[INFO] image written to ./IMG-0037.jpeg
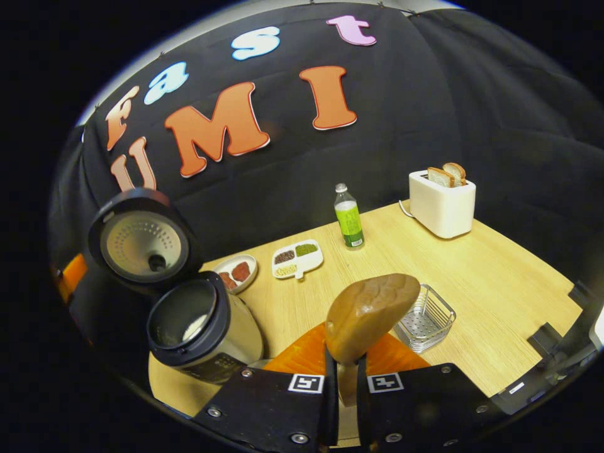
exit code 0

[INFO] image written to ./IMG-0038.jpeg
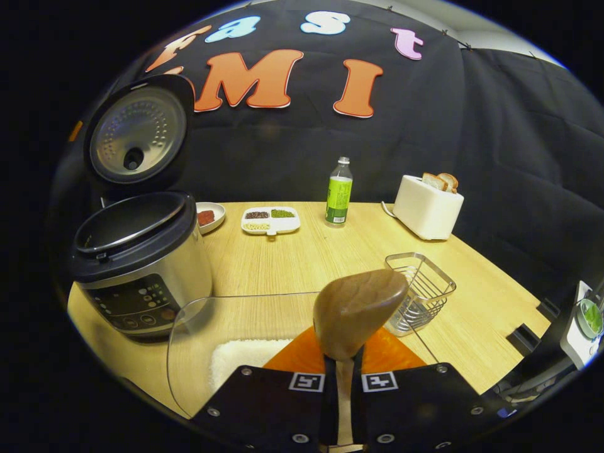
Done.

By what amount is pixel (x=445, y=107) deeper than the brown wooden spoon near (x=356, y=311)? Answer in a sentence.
Pixel (x=445, y=107) is farther from the camera than the brown wooden spoon near (x=356, y=311) by 508 mm.

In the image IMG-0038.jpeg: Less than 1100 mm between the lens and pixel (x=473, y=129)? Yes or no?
yes

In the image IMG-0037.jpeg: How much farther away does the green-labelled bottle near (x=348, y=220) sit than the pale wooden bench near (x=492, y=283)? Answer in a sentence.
From the viewpoint, the green-labelled bottle near (x=348, y=220) is farther than the pale wooden bench near (x=492, y=283) by approximately 244 mm.

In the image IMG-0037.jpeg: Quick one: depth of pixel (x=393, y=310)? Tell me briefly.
The range from the camera to pixel (x=393, y=310) is 67 mm.

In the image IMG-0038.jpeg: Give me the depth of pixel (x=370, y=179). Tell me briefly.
The image puts pixel (x=370, y=179) at a depth of 741 mm.

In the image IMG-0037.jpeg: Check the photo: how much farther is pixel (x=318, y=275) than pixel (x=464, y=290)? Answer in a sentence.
The additional distance from the camera to pixel (x=318, y=275), beyond pixel (x=464, y=290), is 219 mm.

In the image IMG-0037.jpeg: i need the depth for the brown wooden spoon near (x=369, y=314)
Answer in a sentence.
In camera coordinates, the brown wooden spoon near (x=369, y=314) has a depth of 68 mm.

